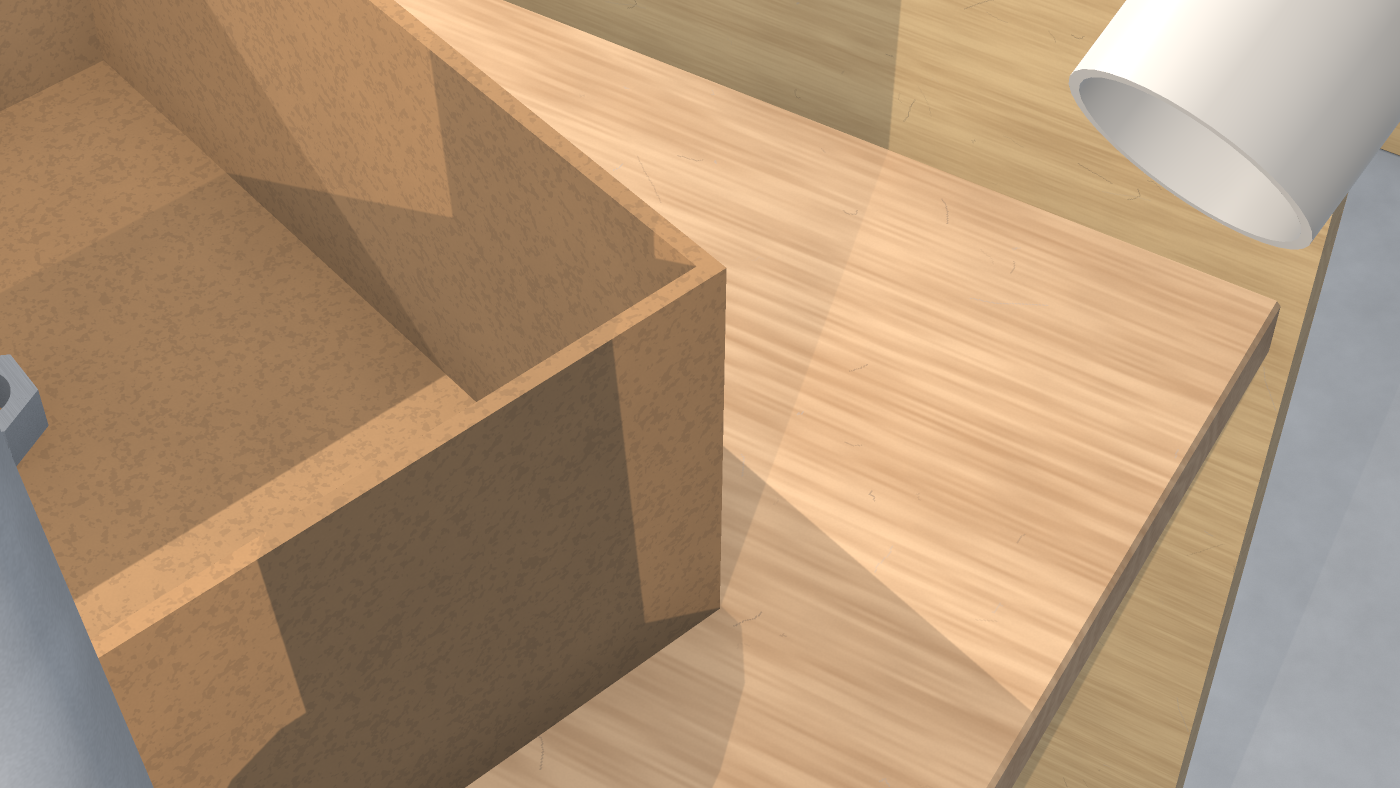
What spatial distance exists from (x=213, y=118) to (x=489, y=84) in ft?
0.769

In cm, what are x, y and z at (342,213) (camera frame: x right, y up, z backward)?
(-13.6, 6.9, -93.2)

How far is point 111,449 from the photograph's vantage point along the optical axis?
0.907 metres

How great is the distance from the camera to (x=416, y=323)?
3.052 ft

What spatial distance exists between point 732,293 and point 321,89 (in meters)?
0.184

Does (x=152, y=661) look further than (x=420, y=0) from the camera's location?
No

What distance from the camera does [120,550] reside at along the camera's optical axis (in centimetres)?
87.5

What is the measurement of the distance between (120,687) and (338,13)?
11.26 inches

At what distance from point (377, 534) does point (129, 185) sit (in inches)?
14.29

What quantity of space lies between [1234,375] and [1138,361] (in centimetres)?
3.7

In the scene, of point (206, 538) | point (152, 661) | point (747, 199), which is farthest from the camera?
point (747, 199)

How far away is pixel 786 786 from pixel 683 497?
0.340ft

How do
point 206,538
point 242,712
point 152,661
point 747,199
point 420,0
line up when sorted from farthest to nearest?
point 420,0
point 747,199
point 206,538
point 242,712
point 152,661

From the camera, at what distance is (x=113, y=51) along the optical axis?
1.039m

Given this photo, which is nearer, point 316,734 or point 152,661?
point 152,661

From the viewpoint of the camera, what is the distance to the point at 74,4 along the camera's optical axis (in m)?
1.026

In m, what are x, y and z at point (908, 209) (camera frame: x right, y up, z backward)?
(0.085, 0.075, -1.000)

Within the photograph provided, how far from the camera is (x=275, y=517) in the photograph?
88.5 centimetres

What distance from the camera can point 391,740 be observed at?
0.763 meters

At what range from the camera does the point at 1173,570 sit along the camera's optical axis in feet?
3.630

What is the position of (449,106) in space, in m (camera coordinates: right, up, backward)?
(-0.083, 0.096, -0.814)

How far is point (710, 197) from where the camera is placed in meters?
1.004
